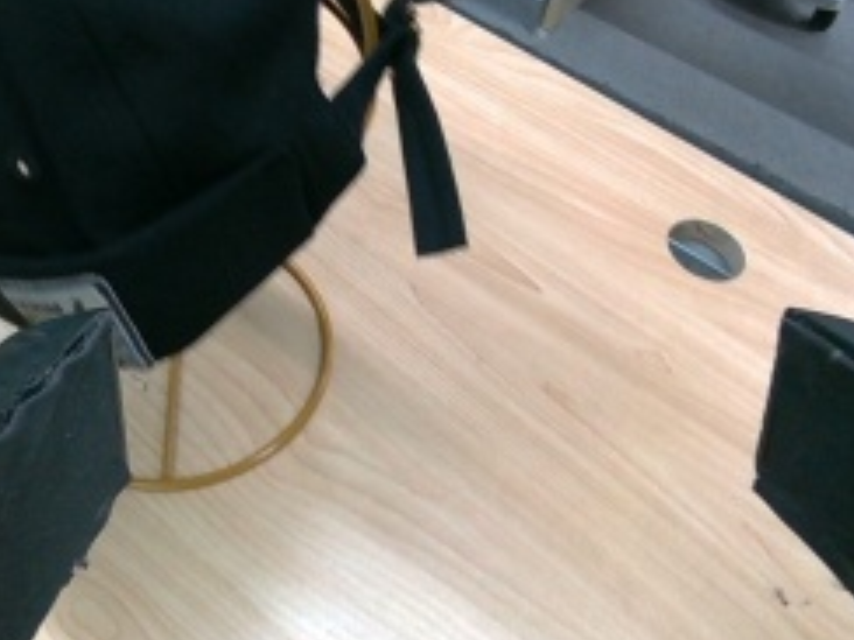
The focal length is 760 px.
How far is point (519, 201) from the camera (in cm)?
47.9
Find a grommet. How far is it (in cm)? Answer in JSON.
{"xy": [708, 246], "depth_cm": 47.5}
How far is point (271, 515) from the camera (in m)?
0.34
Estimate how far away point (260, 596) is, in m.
0.32
